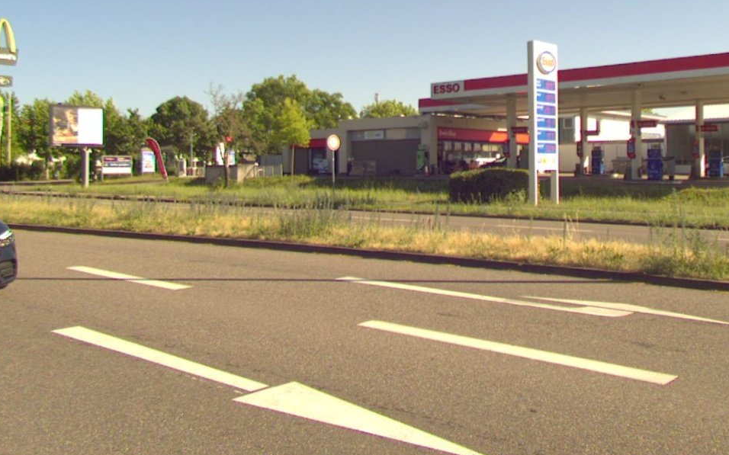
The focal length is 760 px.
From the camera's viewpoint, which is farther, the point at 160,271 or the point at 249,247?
the point at 249,247

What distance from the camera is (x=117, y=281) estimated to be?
10108 millimetres

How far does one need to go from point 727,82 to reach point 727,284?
102ft

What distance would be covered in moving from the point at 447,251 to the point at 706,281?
3.81 m

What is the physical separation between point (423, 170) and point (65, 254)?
4007 cm

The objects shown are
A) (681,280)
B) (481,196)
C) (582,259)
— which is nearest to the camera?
(681,280)

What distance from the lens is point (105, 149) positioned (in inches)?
2705

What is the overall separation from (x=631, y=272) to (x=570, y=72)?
100 feet

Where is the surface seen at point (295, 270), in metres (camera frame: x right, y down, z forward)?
(-0.93, 0.57, 10.68)

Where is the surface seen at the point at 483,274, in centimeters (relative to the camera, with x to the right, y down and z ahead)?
(154, 58, 981)

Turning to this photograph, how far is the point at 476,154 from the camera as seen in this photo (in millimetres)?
57558

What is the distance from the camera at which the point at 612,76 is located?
3582 cm

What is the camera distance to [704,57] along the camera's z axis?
32.6 meters

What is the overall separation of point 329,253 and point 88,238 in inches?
256

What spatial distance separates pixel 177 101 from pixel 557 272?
67825mm

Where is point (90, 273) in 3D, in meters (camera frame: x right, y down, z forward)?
(-3.73, 0.58, 10.81)

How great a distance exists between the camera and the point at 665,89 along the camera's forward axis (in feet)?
123

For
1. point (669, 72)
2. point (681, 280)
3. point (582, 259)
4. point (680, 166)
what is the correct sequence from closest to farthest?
point (681, 280)
point (582, 259)
point (669, 72)
point (680, 166)

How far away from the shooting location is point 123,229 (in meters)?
16.0

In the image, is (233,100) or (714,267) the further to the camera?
(233,100)

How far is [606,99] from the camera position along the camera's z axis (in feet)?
144

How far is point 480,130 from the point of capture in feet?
187
